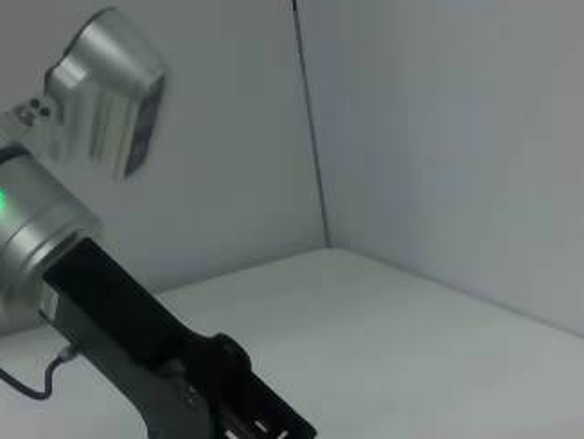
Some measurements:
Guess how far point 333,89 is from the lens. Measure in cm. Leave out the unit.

89.6

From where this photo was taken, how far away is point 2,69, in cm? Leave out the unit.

82.4

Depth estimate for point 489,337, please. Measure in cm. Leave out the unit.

72.5

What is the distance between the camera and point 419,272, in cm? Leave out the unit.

85.6

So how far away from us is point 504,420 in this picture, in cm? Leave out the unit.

60.7

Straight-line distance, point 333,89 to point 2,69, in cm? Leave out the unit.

26.5

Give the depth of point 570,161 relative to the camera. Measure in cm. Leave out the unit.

66.1

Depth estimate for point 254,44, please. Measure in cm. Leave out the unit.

90.6

